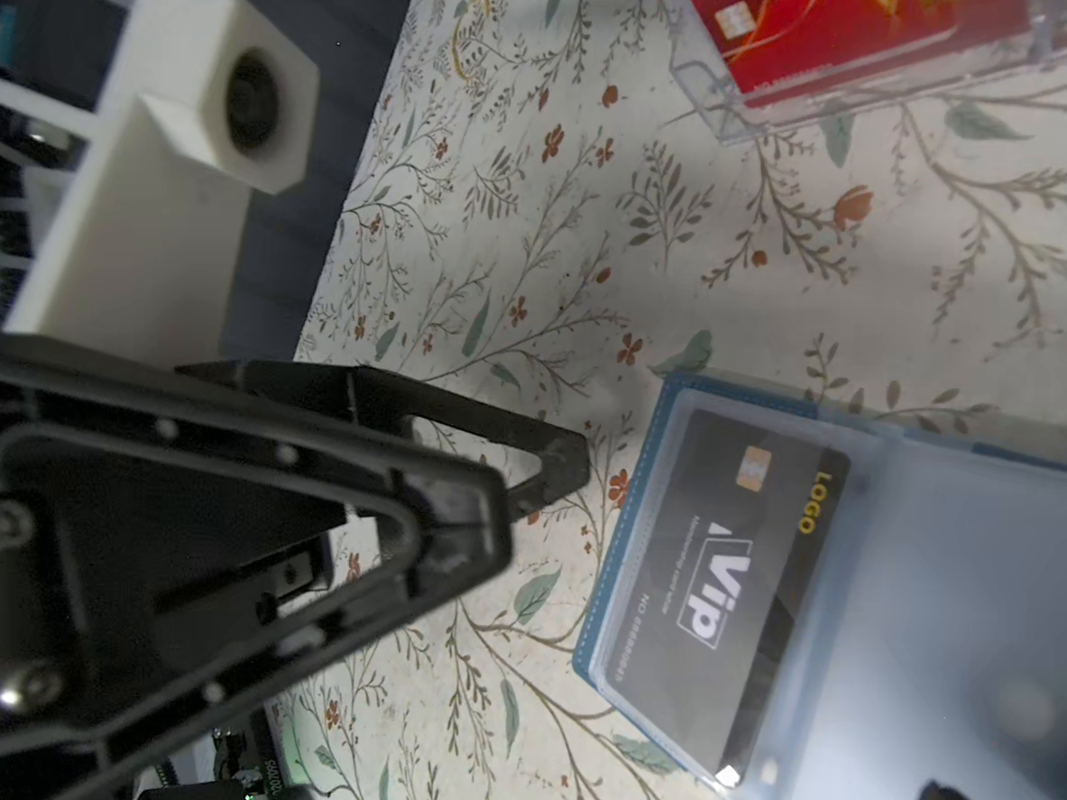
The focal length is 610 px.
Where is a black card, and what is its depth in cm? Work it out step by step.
Pixel: (751, 498)
Edge pixels: (667, 735), (772, 431)
Size in pixels = sqrt((772 - 667)^2 + (735 - 431)^2) = 322 px
True size ≈ 8.6 cm
Depth = focal length * true size / size in pixels = 610 * 8.6 / 322 = 16.3 cm
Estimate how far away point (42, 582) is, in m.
0.09
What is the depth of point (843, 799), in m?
0.14
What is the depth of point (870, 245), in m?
0.17
